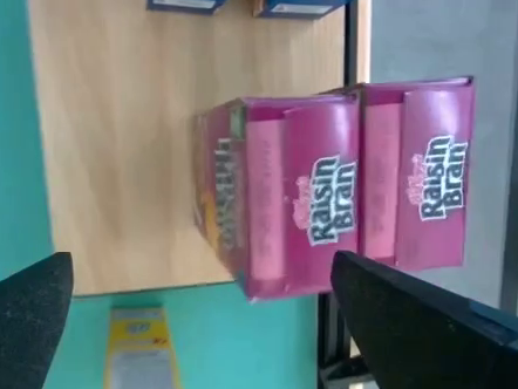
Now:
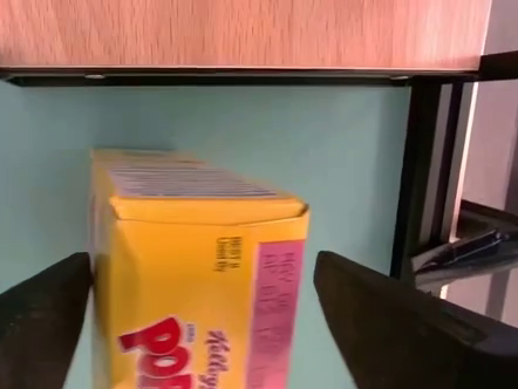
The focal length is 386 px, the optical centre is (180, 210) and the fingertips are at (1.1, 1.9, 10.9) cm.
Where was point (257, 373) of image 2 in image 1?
out of view
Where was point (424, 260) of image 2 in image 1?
[329, 371]
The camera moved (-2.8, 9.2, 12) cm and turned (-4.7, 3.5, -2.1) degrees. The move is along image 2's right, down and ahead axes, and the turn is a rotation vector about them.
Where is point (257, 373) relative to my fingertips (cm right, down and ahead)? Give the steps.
Same point in image 1: out of view, so can't triangulate
Estimated depth ≈ 9.3 cm
Right of the camera = (x − centre x) × depth / focal length = (257 − 180) × 9.3 / 386 = 1.9 cm
Down from the camera = (y − centre y) × depth / focal length = (373 − 210) × 9.3 / 386 = 3.9 cm
Offset = (right, down, depth) − fingertips = (1.9, 3.9, 9.3) − (1.1, 1.9, 10.9) = (0.8, 2.0, -1.6) cm
Between the fingers? maybe
